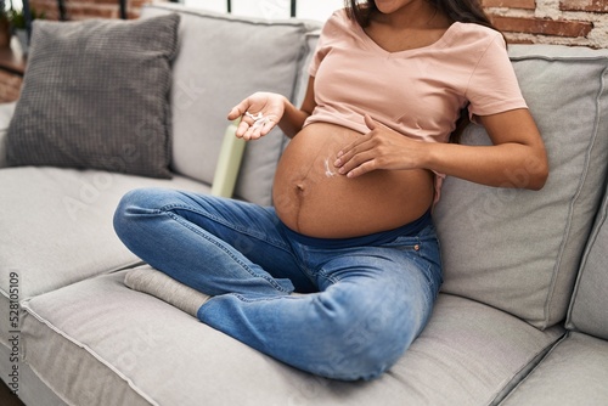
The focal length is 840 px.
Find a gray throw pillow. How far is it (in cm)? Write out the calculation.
Pixel: (97, 96)
Opposite edges: (9, 164), (179, 21)
Apparent size = sqrt((179 - 9)^2 + (164 - 21)^2) = 222 px
Actual size: about 60.8 cm
Distance from the camera = focal length * actual size / apparent size = 840 * 60.8 / 222 = 230.1 cm
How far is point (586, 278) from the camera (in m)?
1.671
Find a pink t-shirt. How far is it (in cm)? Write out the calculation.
Pixel: (411, 80)
Opposite edges: (311, 75), (518, 85)
Apparent size = sqrt((518 - 311)^2 + (85 - 75)^2) = 207 px
Actual size: about 42.9 cm
Distance from the camera = focal length * actual size / apparent size = 840 * 42.9 / 207 = 174.1 cm
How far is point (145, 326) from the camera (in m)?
1.573
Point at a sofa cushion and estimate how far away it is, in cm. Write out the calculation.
Pixel: (224, 84)
Opposite edges: (234, 18), (236, 193)
Apparent size = sqrt((236 - 234)^2 + (193 - 18)^2) = 175 px
Actual size: about 47.0 cm
Distance from the camera = focal length * actual size / apparent size = 840 * 47.0 / 175 = 225.6 cm
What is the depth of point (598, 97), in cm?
164.8
